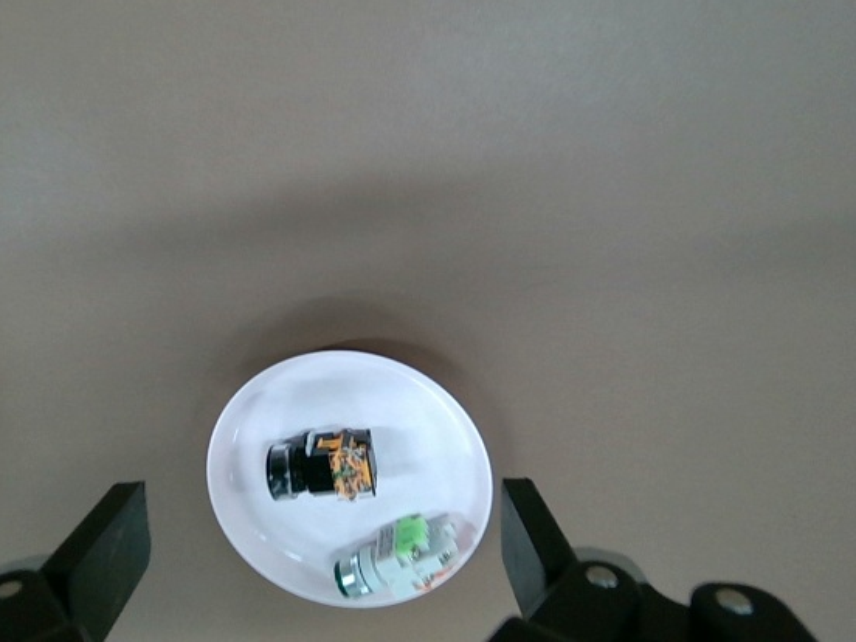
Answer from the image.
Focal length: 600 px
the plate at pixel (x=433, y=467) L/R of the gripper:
Right.
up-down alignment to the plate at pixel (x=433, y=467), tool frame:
Down: 0.094 metres.
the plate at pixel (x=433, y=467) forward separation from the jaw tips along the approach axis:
0.217 metres.
